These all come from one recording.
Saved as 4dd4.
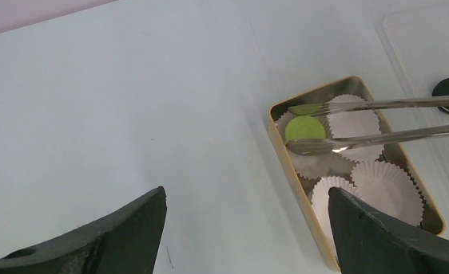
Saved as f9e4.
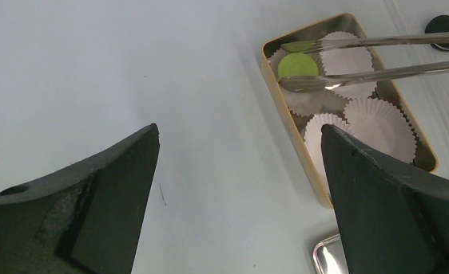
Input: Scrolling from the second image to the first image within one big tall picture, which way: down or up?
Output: Up
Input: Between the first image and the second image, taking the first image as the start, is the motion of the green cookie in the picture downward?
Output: No
